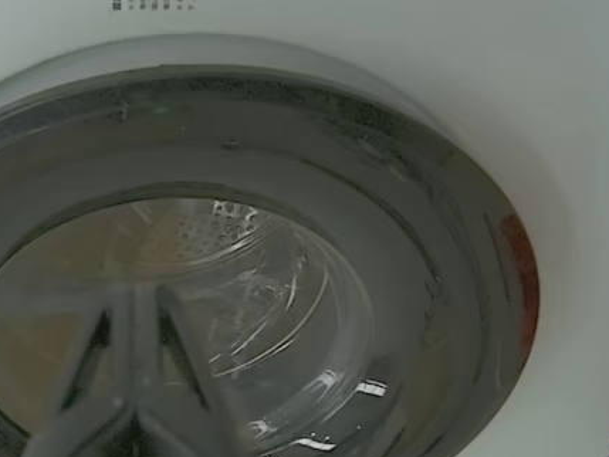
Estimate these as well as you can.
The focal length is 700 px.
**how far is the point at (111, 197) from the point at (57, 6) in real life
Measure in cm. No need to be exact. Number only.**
11

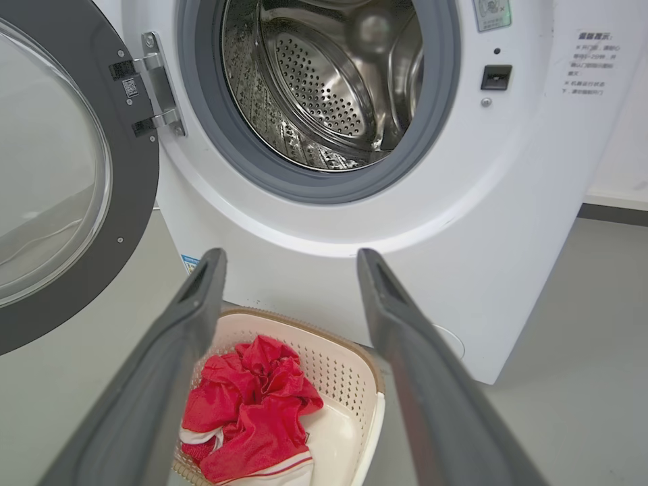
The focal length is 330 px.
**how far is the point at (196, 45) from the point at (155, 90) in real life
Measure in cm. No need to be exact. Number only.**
9

